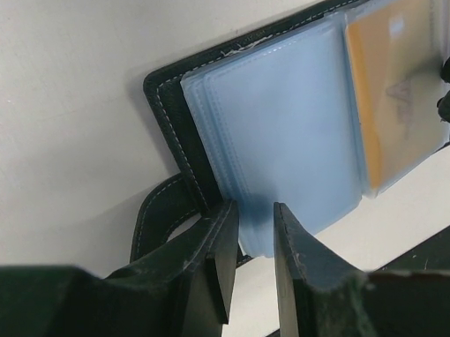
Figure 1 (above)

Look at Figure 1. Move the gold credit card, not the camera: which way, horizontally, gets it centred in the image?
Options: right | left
left
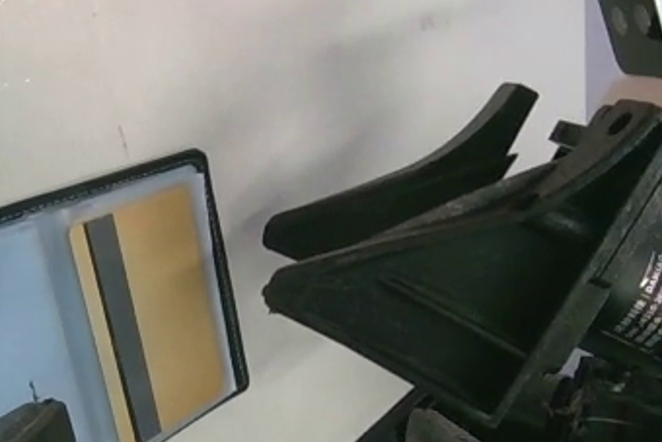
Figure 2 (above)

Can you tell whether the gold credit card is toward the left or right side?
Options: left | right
left
